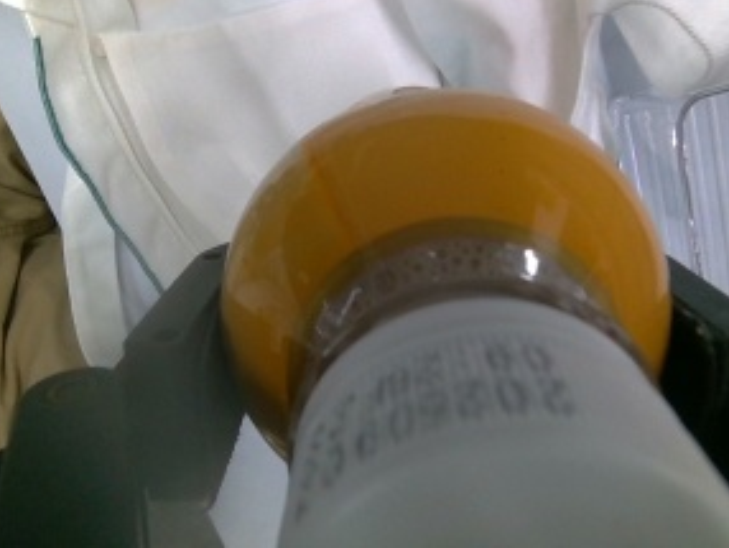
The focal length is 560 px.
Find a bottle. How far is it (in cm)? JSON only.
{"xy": [447, 296], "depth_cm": 6.1}
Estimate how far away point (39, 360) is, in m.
0.381
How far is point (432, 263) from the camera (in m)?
0.067
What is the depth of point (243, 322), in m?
0.078
